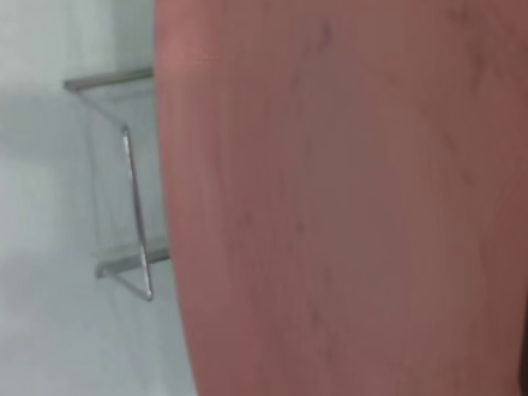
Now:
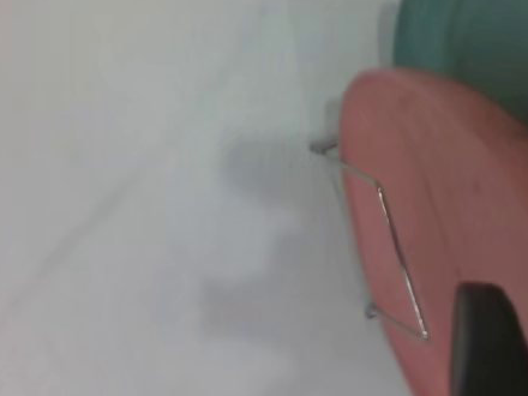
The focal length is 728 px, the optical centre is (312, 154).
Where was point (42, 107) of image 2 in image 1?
out of view
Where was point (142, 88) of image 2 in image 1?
out of view
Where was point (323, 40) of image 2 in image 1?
out of view
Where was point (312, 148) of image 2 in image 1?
[67, 85]
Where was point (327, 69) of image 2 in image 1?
[99, 4]
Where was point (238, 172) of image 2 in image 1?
out of view
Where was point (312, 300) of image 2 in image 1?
[39, 251]
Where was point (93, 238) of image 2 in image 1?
out of view
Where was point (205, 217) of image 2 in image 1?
out of view
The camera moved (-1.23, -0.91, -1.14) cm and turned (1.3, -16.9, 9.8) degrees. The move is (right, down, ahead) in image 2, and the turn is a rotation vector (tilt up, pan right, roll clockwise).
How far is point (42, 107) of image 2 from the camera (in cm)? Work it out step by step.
Match in image 1: out of view, so can't triangulate
Depth by eye: about 34.9 cm
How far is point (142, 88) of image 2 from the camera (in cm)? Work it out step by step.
Match in image 1: out of view, so can't triangulate
Depth by eye: about 35.6 cm
